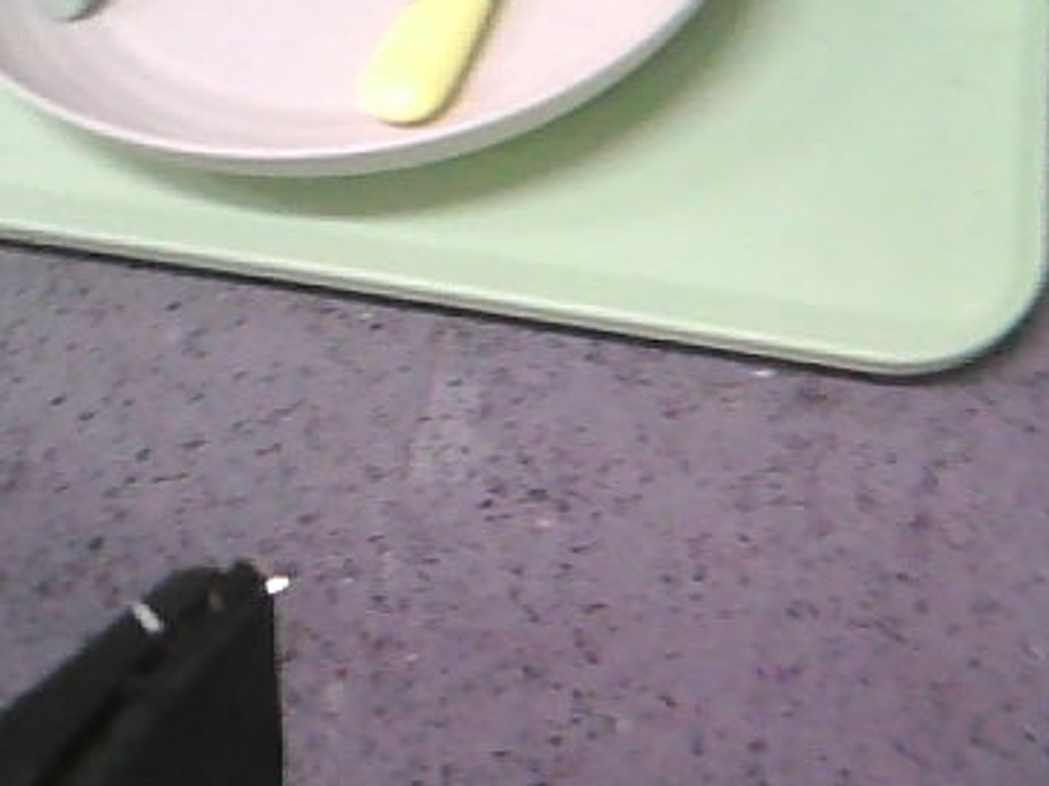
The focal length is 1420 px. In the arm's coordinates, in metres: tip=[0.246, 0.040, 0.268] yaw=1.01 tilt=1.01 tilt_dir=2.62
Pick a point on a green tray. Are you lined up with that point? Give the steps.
Green tray: at (819, 182)
Going straight down, the gripper lands: below the image
Gap right in the image ≈ 0.030 m
Gap up in the image ≈ 0.177 m
Image right, in the arm's axes = (cos(yaw), sin(yaw)) = (cos(1.01), sin(1.01)) = (0.532, 0.847)
Image up, in the arm's axes = (-sin(yaw), cos(yaw)) = (-0.847, 0.532)
Move = gap right · image right + gap up · image up = 0.030 · (0.532, 0.847) + 0.177 · (-0.847, 0.532) = (-0.134, 0.120) m
Goal = tip + move = (0.246, 0.040) + (-0.134, 0.120) = (0.112, 0.160) m
Distance to move = √((-0.134)² + 0.120²) = 0.180 m
Lined up (within 0.02 m)? 0.180 ≥ 0.02, so no
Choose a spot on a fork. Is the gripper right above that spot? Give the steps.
Fork: at (416, 73)
Going straight down, the gripper lands: below the image
Gap right in the image ≈ -0.069 m
Gap up in the image ≈ 0.211 m
Image right, in the arm's axes = (cos(yaw), sin(yaw)) = (cos(1.01), sin(1.01)) = (0.532, 0.847)
Image up, in the arm's axes = (-sin(yaw), cos(yaw)) = (-0.847, 0.532)
Move = gap right · image right + gap up · image up = -0.069 · (0.532, 0.847) + 0.211 · (-0.847, 0.532) = (-0.215, 0.054) m
Goal = tip + move = (0.246, 0.040) + (-0.215, 0.054) = (0.031, 0.094) m
Distance to move = √((-0.215)² + 0.054²) = 0.222 m
Lined up (within 0.02 m)? 0.222 ≥ 0.02, so no
